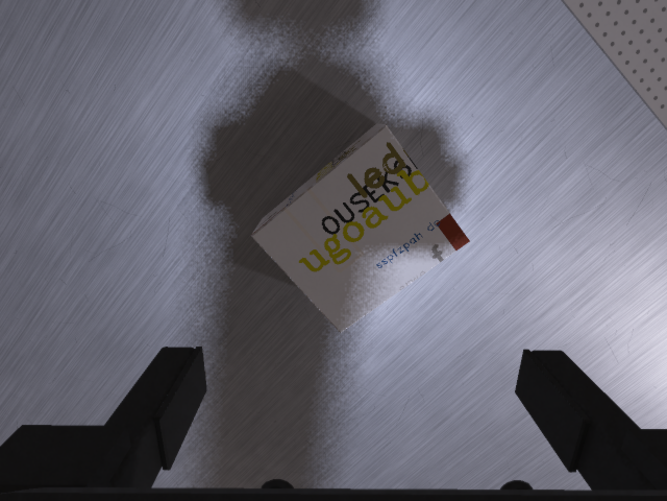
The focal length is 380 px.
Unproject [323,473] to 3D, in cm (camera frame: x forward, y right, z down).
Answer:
(29.7, -0.8, 17.4)

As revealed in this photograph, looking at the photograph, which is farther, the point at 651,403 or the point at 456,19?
the point at 651,403

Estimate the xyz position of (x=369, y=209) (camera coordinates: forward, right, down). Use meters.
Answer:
(0.189, 0.018, -0.021)

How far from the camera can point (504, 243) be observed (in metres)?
0.236

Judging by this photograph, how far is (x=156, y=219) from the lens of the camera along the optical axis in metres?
0.228

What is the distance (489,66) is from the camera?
0.665 feet

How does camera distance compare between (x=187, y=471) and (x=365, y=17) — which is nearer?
(x=365, y=17)

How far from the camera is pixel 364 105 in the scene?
0.208 metres

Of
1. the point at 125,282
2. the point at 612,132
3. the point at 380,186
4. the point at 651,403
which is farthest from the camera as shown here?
the point at 651,403

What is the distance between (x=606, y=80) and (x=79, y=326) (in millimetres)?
350

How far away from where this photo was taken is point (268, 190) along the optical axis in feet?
0.733

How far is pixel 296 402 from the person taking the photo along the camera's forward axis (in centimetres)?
27.4

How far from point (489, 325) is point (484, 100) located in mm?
142

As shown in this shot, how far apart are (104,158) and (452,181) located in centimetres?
20.1

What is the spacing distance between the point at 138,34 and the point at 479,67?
0.591 ft

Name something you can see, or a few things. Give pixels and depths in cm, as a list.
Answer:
- box (360, 229): 19.3 cm

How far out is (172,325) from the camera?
0.252 m

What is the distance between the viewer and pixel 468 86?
206 mm
